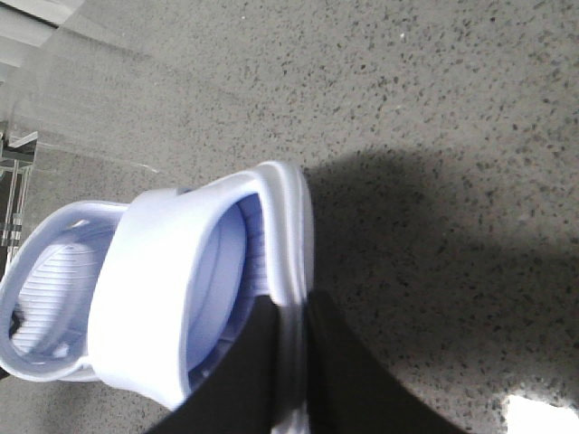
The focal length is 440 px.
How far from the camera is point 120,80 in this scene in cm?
49.1

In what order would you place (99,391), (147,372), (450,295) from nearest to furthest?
(147,372) → (450,295) → (99,391)

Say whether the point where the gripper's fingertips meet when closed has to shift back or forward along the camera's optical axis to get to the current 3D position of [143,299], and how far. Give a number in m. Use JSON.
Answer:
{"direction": "forward", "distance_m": 0.031}

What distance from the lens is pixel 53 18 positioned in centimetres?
75.2

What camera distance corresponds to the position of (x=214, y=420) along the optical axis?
0.065m

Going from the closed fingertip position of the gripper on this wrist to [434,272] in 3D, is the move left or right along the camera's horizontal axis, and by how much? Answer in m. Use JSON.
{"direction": "right", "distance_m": 0.057}

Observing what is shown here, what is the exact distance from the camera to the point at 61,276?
0.243 metres

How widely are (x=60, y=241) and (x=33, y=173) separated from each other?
55.8cm

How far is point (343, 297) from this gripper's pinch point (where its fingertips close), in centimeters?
9.8

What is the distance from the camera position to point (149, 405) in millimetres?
327

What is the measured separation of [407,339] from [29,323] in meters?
0.203

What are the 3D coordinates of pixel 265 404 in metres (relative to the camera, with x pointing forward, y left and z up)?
(0.070, 0.004, -0.031)

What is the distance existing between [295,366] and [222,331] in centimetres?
6.8

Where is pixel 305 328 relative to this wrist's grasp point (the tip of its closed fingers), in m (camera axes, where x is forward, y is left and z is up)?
(-0.016, -0.002, 0.004)

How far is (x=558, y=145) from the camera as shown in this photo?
0.513 ft

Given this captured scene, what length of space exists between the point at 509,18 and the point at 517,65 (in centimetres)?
2.1

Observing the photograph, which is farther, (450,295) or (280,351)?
(450,295)

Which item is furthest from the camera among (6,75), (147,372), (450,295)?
(6,75)

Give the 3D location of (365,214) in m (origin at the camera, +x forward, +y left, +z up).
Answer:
(0.211, -0.034, -0.003)

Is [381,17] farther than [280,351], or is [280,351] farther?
[381,17]

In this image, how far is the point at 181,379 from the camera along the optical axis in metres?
0.140

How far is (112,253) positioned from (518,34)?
178 millimetres

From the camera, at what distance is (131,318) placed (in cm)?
15.1

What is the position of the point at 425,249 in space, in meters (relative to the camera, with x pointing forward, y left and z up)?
(0.186, -0.056, -0.017)

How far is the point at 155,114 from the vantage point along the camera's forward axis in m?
0.410

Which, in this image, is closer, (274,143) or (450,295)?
(450,295)

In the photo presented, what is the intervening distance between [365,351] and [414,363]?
0.351 ft
